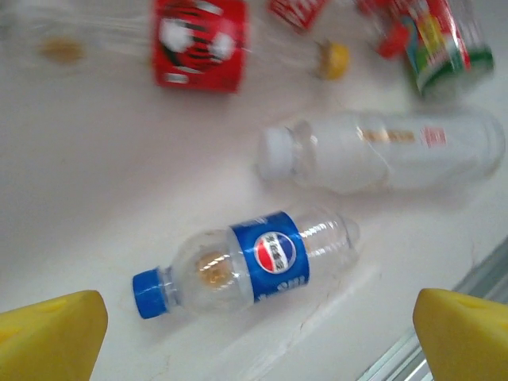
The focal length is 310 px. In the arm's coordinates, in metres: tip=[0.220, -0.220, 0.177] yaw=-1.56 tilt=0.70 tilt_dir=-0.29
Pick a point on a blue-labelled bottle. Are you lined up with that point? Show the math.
Blue-labelled bottle: at (254, 262)
Going straight down, the gripper lands at: (218, 281)
Offset right in the picture ≈ 0.022 m
Offset up in the picture ≈ 0.012 m
Picture right, in the arm's axes = (cos(yaw), sin(yaw)) = (cos(-1.56), sin(-1.56)) = (0.011, -1.000)
Picture up, in the arm's axes = (-sin(yaw), cos(yaw)) = (1.000, 0.011)
Move = offset right · picture right + offset up · picture up = 0.022 · (0.011, -1.000) + 0.012 · (1.000, 0.011) = (0.012, -0.022) m
Target = tip + move = (0.220, -0.220) + (0.012, -0.022) = (0.232, -0.242) m
Length of the move = √(0.012² + (-0.022)²) = 0.025 m
Lined up (within 0.02 m)? 0.025 ≥ 0.02, so no
